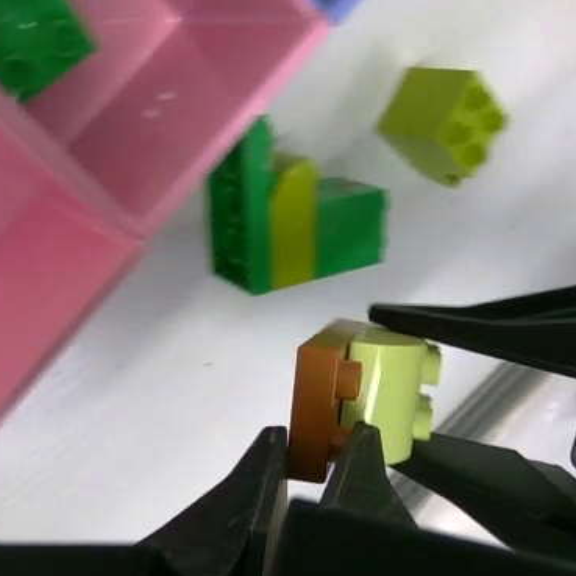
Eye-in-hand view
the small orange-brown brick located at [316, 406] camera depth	5.5 inches
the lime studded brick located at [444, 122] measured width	1.9 inches
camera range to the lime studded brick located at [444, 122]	9.8 inches
